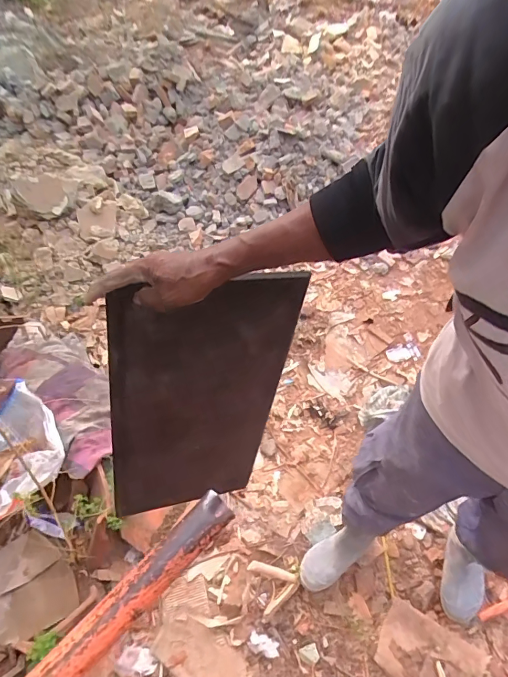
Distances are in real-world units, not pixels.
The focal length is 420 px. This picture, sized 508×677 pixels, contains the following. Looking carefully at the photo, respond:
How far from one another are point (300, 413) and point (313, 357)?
0.793 ft

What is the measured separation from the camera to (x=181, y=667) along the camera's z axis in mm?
1017

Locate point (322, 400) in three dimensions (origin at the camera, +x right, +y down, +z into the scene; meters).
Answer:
(0.245, 0.223, 1.506)

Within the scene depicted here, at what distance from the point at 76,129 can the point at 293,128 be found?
131.5 cm

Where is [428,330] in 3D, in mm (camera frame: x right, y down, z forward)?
(696, -30, 1678)

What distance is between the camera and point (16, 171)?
218.8 centimetres

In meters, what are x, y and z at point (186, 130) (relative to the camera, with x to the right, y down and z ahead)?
(-0.382, -1.179, 2.383)

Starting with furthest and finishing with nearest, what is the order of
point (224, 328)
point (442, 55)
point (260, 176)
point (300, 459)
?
point (260, 176), point (300, 459), point (224, 328), point (442, 55)

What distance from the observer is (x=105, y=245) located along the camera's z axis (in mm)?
1955

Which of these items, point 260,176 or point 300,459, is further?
point 260,176

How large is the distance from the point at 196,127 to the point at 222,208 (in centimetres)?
60.9

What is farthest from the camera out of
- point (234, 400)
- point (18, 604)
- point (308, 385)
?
point (308, 385)

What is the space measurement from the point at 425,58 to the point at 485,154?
6.6 centimetres

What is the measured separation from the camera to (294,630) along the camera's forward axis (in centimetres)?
106.8

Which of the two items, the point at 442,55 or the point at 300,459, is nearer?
the point at 442,55

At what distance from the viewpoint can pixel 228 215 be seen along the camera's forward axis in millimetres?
2091

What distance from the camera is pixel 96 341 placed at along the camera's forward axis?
1708 mm

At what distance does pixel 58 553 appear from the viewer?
113.8cm

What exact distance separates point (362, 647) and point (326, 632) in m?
0.091

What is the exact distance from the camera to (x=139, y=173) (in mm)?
2360

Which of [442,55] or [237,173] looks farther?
[237,173]

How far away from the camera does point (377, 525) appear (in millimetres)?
931

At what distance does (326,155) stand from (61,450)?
5.817 feet
